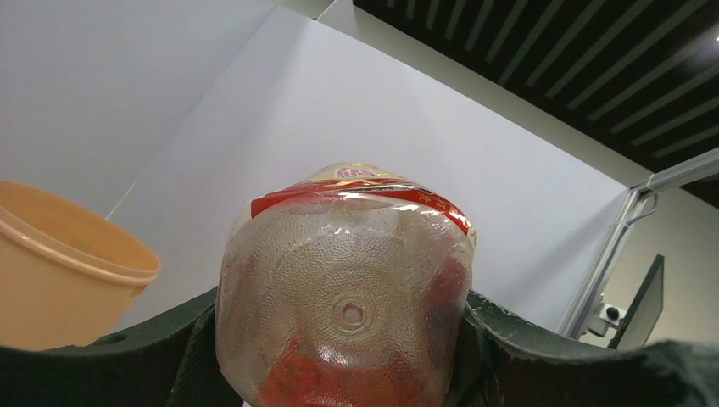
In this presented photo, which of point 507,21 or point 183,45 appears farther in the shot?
point 507,21

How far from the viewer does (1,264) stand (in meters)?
0.409

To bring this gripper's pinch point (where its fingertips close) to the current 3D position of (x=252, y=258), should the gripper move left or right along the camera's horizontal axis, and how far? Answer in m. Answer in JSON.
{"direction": "left", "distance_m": 0.020}

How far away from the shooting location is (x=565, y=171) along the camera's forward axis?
2.843 feet

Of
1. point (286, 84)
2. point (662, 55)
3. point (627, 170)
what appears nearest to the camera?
point (286, 84)

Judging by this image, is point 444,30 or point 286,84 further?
point 444,30

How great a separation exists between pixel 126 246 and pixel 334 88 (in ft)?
1.958

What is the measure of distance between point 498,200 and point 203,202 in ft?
2.307

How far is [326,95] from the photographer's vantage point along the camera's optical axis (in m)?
0.947

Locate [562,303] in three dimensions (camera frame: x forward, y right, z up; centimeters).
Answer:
(79.7, 43.5, -21.5)

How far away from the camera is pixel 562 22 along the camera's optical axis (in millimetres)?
2511

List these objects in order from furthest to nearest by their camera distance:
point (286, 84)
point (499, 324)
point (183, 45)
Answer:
point (286, 84), point (183, 45), point (499, 324)

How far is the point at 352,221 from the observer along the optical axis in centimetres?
9.0

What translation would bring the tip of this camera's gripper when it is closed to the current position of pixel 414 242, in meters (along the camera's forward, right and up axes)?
(-0.056, 0.020, 0.015)

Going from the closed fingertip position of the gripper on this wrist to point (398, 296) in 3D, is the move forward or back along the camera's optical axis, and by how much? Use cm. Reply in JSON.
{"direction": "back", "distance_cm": 6.0}

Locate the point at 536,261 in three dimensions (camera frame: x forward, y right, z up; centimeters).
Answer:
(81.8, 38.7, -12.7)

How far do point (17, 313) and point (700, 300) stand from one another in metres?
3.881

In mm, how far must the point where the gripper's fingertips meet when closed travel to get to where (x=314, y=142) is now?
795

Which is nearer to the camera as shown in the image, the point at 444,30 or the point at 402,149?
the point at 402,149

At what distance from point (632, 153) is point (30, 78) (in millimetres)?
3712

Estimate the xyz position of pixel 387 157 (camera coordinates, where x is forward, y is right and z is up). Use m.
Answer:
(0.895, 0.056, 0.117)

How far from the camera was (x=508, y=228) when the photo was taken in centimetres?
83.8

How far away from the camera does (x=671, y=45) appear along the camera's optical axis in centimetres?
221.2

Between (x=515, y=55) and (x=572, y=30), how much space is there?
0.512 meters

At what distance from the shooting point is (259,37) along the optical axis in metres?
1.007

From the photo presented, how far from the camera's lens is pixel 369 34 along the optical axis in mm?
3490

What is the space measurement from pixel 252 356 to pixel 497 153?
88.6 centimetres
